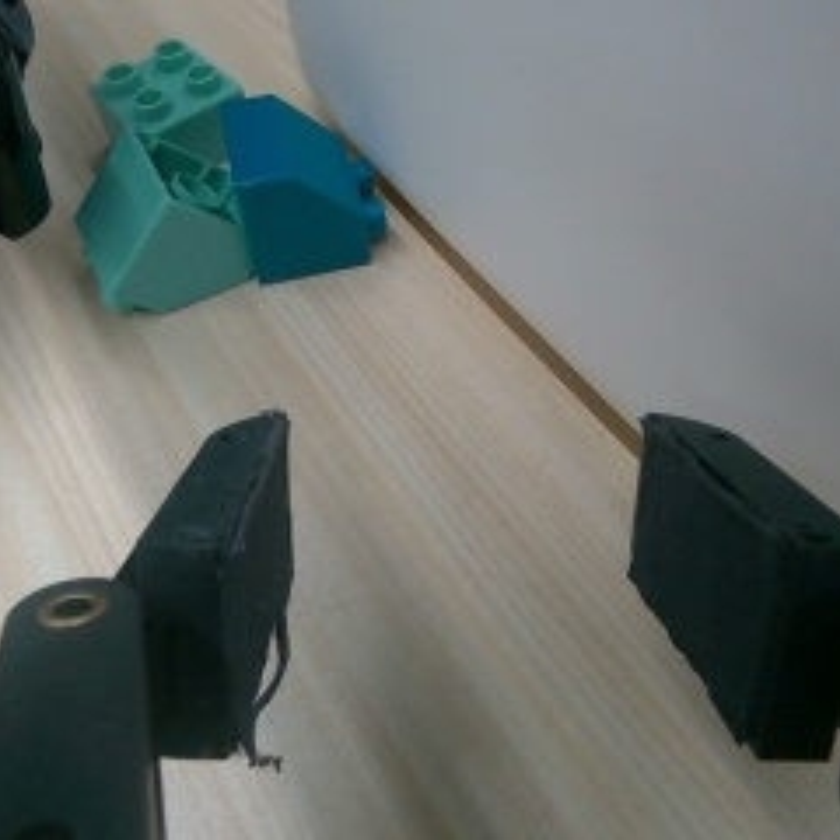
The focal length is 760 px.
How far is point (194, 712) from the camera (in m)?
0.071
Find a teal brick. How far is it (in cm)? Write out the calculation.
Pixel: (159, 215)
Edge pixels: (131, 135), (186, 301)
Size in pixels = √((186 - 131)² + (301 - 135)²) = 175 px
Physical size ≈ 4.0 cm
Distance = focal length · physical size / size in pixels = 760 · 4.0 / 175 = 17.4 cm
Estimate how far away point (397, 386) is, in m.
0.173
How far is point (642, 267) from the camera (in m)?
0.123
